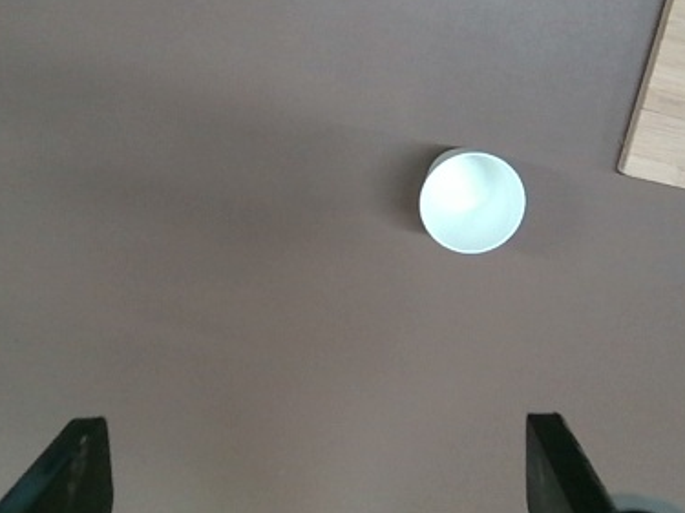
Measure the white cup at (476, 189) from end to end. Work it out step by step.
Actual span ≈ 8.1 cm
Edges: (456, 251), (488, 154)
Span in the image = √((488 - 456)² + (251 - 154)²) = 102 px
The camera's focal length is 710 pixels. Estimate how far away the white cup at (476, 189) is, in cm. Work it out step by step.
Depth = focal length × actual span / span in the image = 710 × 8.1 / 102 = 56.4 cm
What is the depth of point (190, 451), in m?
0.655
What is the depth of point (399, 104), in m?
0.588
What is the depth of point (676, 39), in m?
0.558
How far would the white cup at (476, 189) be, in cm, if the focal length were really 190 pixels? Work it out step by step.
Depth = focal length × actual span / span in the image = 190 × 8.1 / 102 = 15.1 cm
